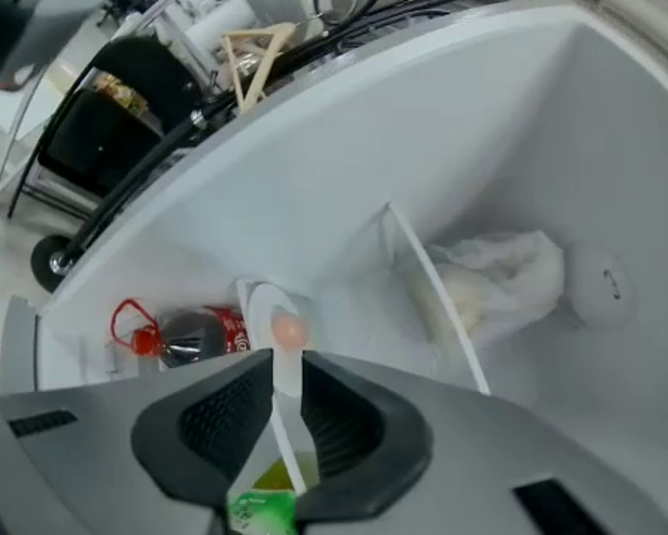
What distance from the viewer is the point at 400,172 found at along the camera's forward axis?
0.196m

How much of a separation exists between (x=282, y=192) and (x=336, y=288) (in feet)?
1.084

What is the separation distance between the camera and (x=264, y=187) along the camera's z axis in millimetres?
150

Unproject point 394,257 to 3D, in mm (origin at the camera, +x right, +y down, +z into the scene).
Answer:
(114, -19, 425)

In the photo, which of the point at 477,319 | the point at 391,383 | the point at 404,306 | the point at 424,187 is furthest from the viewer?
the point at 404,306

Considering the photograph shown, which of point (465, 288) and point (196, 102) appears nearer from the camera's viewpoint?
point (465, 288)

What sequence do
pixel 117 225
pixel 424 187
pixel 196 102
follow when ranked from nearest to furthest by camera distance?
pixel 117 225 → pixel 424 187 → pixel 196 102

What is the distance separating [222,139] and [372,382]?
15.8 cm

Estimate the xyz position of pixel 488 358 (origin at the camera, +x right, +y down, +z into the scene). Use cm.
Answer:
(29.9, 17.6, 39.4)

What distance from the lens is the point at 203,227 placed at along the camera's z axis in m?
0.160

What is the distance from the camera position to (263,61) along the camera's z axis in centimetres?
30.6

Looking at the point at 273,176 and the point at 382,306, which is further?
the point at 382,306

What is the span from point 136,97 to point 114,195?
510mm

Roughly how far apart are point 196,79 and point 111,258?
82.9 centimetres

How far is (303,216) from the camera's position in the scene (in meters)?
0.202

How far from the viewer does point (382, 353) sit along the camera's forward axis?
459 millimetres

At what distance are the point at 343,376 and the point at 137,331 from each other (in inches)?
10.27

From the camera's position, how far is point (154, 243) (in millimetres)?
152

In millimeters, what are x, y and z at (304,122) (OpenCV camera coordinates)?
(-15, -85, 117)

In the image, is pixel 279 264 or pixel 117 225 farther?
pixel 279 264

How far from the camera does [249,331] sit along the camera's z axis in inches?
9.43

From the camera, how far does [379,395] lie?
73 mm

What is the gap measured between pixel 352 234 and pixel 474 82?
7.73 inches
